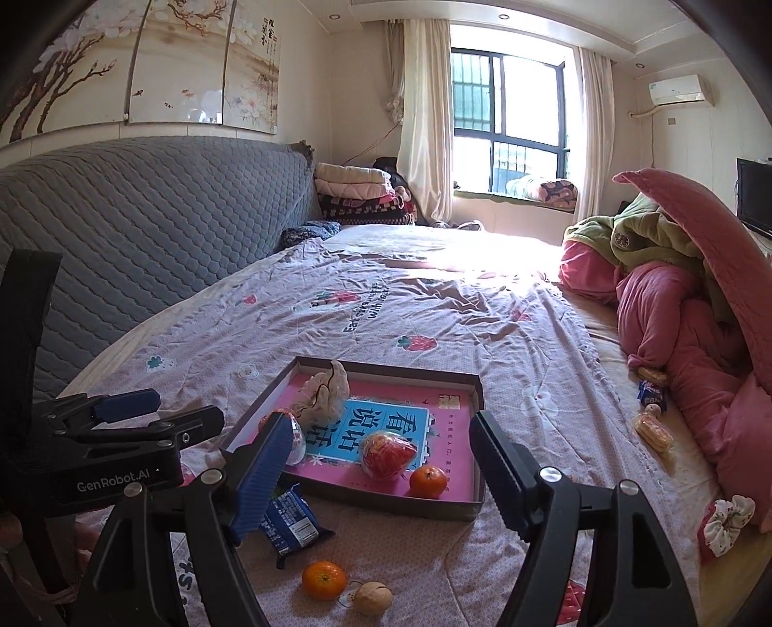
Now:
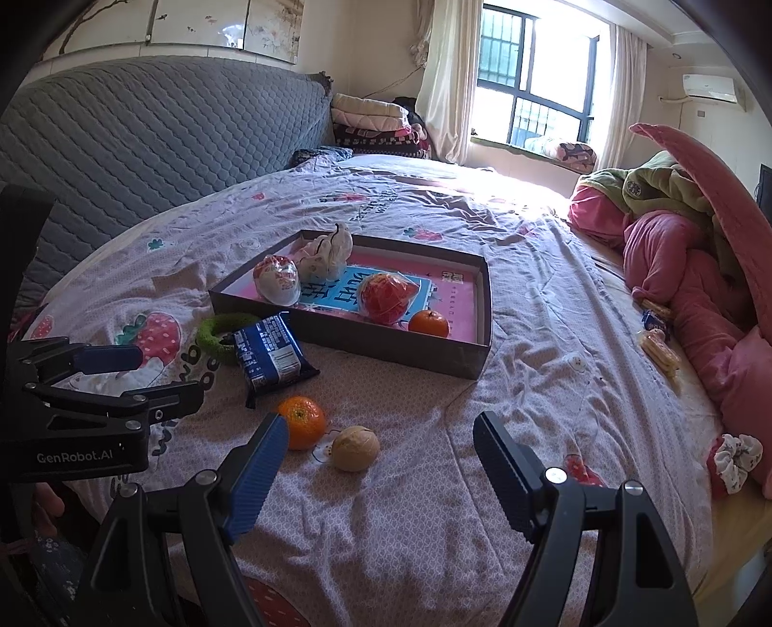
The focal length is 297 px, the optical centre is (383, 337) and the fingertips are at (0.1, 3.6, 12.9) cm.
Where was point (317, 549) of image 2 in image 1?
out of view
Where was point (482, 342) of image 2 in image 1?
[476, 498]
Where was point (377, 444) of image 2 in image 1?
[390, 597]
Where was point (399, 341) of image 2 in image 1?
[402, 502]
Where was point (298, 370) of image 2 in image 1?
[317, 537]
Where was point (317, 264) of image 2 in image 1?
[318, 415]
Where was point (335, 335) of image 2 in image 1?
[344, 497]
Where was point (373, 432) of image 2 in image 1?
[386, 586]
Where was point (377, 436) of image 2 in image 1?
[390, 588]
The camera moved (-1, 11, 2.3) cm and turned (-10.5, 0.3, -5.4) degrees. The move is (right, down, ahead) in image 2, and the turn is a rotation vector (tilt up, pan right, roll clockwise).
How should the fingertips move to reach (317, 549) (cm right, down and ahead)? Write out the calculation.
Same point in image 1: out of view, so can't triangulate
Depth by eye ≈ 14.0 cm
Right of the camera ≈ -3.9 cm
Down from the camera ≈ 12.6 cm
Offset = (right, down, depth) - fingertips = (-3.9, 12.6, 14.0) - (0.1, 3.6, 12.9) = (-4.0, 9.0, 1.1) cm
Is that point where the fingertips would close? no
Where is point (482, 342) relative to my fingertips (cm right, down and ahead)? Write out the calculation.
Same point in image 1: (476, 498)
Lens distortion: too large to triangulate
Depth by eye ≈ 27.7 cm
Right of the camera ≈ 9.6 cm
Down from the camera ≈ 0.4 cm
Offset = (right, down, depth) - fingertips = (9.6, 0.4, 27.7) - (0.1, 3.6, 12.9) = (9.5, -3.2, 14.8) cm
Is that point where the fingertips would close? no
